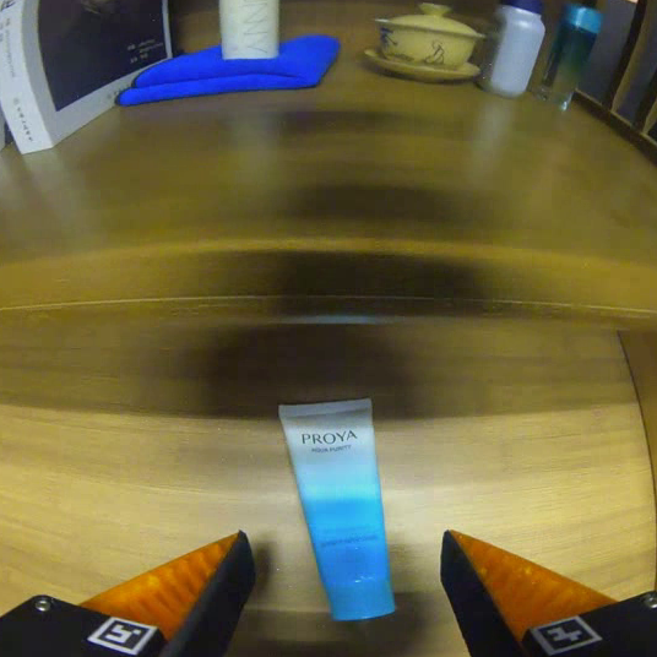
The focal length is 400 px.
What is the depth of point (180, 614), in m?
0.08
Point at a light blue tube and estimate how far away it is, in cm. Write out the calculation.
Pixel: (327, 428)
Edge pixels: (305, 514), (381, 505)
Apparent span = √((381 − 305)² + (514 − 505)²) = 77 px
True span ≈ 3.5 cm
Distance from the camera = focal length × true span ÷ apparent span = 400 × 3.5 ÷ 77 = 18.2 cm
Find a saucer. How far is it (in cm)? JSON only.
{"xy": [425, 76], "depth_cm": 20.0}
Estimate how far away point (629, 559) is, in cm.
17.3
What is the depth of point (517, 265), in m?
0.12
